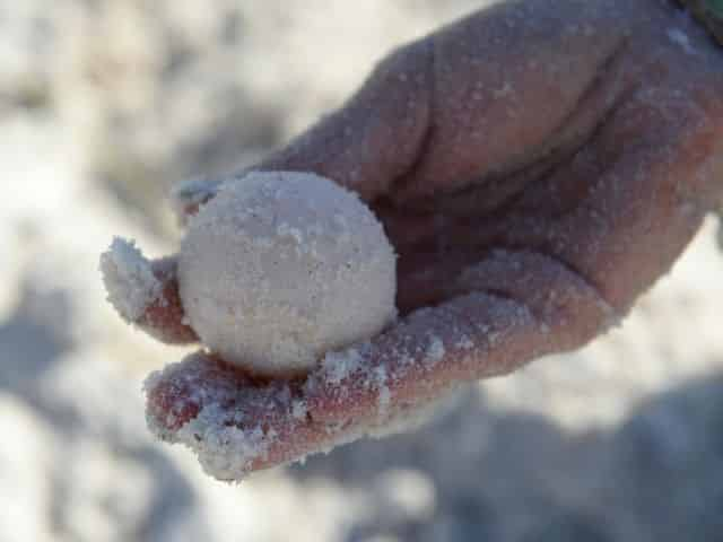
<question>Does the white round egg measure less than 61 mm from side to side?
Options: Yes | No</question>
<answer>Yes</answer>
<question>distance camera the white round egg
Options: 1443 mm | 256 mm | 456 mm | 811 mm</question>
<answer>256 mm</answer>
